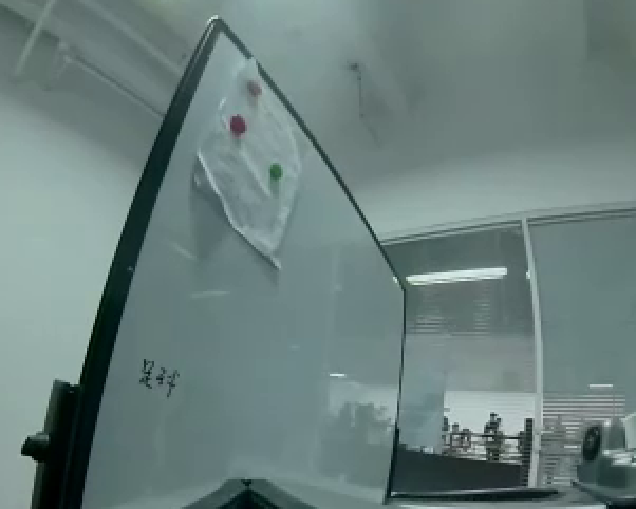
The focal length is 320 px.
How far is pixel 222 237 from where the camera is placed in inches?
15.24

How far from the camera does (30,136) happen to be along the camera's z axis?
1552 millimetres

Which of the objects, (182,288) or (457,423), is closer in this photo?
(182,288)

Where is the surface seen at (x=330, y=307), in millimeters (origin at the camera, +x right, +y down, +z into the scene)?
(28, 108, 658)

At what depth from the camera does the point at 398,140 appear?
8.654ft

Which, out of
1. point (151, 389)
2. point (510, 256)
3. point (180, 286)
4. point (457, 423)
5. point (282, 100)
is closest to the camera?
point (151, 389)

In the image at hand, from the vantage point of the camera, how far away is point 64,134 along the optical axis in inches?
69.49

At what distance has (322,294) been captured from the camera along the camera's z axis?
624 mm

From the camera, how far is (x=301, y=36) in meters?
2.213

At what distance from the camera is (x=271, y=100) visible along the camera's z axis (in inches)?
21.91

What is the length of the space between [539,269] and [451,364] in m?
0.746

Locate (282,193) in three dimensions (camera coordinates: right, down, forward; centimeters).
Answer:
(-5.7, -10.2, 53.2)

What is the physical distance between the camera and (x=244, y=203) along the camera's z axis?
437 mm

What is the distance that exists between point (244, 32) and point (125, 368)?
2.613m

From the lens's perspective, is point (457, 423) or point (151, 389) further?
point (457, 423)

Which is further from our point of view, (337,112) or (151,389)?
(337,112)

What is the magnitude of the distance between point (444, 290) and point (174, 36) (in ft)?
8.421

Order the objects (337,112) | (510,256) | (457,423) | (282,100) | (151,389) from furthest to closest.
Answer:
(337,112)
(510,256)
(457,423)
(282,100)
(151,389)

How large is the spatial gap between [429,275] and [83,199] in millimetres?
2322

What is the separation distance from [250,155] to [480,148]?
2282 mm

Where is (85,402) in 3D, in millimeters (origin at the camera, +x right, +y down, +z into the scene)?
(-184, 113, 192)

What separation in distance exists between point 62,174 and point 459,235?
8.532 ft

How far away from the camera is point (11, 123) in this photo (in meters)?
1.445
